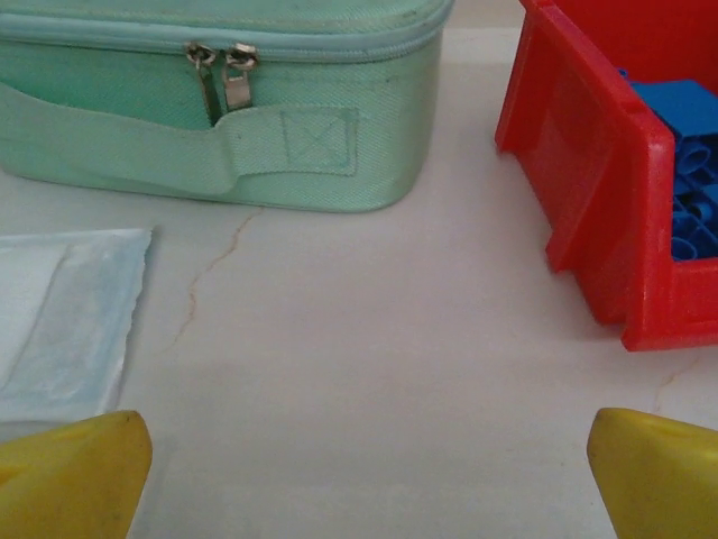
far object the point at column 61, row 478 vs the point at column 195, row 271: point at column 195, row 271
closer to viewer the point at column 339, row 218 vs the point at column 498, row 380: point at column 498, row 380
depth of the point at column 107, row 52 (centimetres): 17.2
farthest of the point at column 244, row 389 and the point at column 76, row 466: point at column 244, row 389
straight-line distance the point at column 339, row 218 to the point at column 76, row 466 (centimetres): 16.2
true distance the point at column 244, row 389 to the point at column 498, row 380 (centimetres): 9.4
